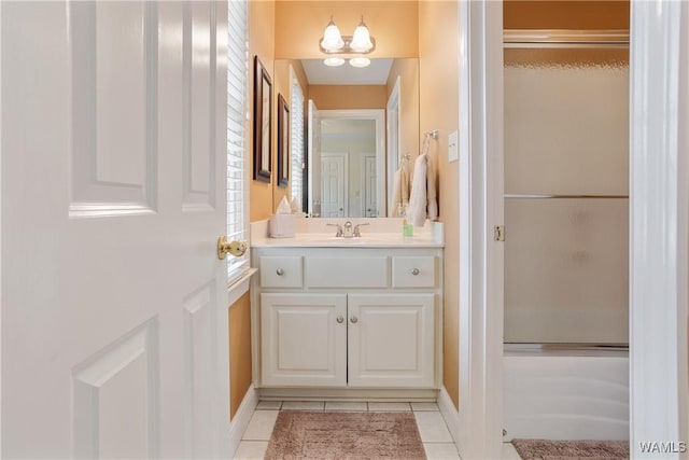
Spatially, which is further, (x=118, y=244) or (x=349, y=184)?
(x=349, y=184)

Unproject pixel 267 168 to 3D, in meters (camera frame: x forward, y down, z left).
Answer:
(2.32, -0.33, 0.41)

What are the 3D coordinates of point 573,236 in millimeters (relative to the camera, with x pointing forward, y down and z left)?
(2473, 37, -1305)

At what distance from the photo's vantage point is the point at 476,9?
158cm

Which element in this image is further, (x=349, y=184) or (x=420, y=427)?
(x=349, y=184)

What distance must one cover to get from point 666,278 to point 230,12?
171cm

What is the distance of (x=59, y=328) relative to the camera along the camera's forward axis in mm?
438

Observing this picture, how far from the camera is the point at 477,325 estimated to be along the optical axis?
162 centimetres

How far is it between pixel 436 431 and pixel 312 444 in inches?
21.8

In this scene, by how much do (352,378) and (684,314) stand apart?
163cm

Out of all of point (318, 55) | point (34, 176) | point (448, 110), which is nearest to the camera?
point (34, 176)

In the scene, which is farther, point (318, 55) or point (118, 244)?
point (318, 55)

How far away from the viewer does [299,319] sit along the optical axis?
2141mm

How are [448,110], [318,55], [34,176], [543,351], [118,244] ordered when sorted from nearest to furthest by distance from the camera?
[34,176] < [118,244] < [448,110] < [543,351] < [318,55]

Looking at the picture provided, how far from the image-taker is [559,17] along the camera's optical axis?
235 cm

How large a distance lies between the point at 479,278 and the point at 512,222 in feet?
3.26

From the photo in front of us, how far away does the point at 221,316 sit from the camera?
1018mm

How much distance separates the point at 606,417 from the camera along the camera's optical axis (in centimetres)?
189

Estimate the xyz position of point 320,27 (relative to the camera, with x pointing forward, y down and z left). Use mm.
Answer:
(2775, -1296, 155)

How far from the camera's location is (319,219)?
286 cm

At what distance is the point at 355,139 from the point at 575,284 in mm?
1589

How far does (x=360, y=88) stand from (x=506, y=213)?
1.23 metres

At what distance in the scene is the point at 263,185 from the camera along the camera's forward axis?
232 centimetres
